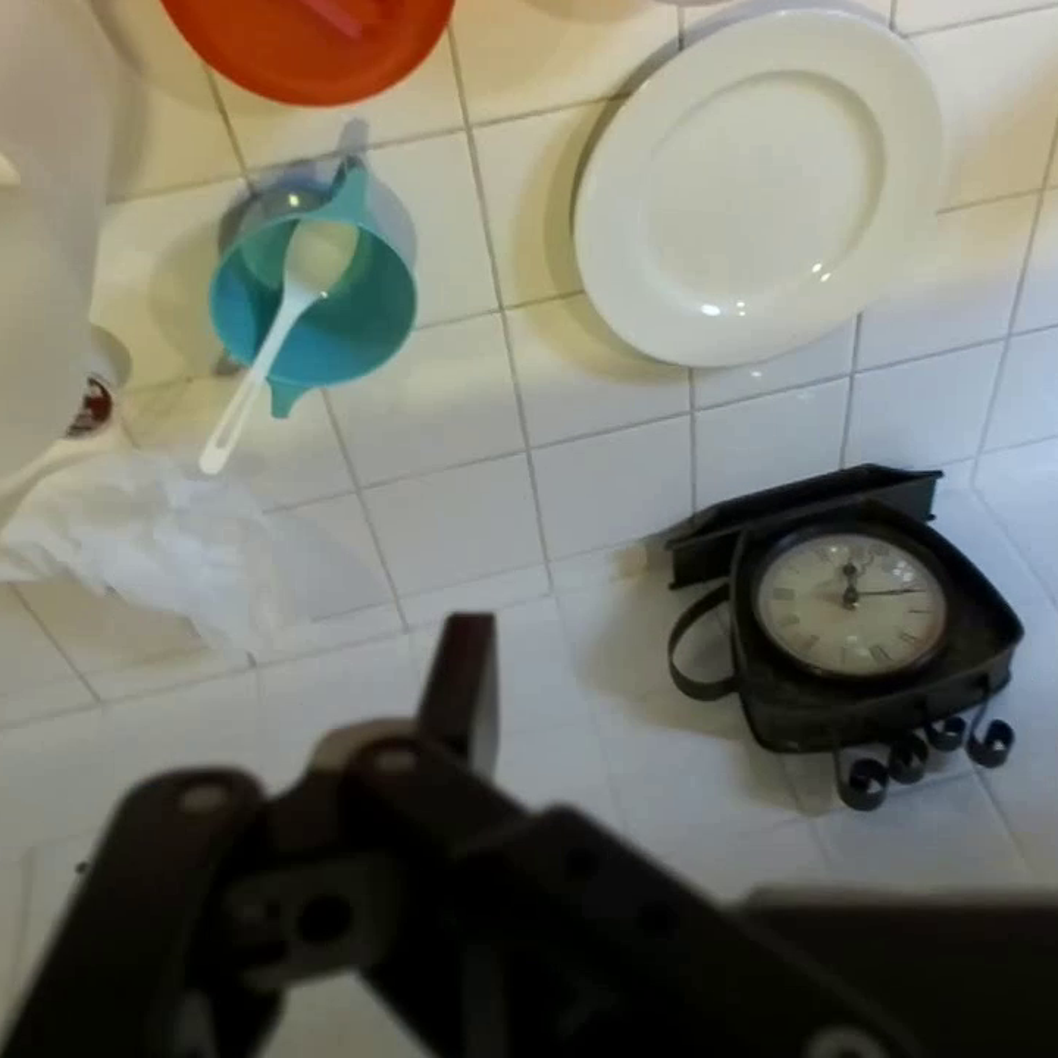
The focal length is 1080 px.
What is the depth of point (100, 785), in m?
0.705
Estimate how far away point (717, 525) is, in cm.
74.6
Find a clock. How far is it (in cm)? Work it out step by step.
Pixel: (875, 629)
Edge pixels: (684, 692), (995, 589)
Span in pixels = √((995 − 684)² + (692 − 589)²) = 328 px
Physical span ≈ 21.0 cm
Distance = focal length × physical span / span in pixels = 1080 × 21.0 / 328 = 69.1 cm
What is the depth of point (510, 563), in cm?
75.7
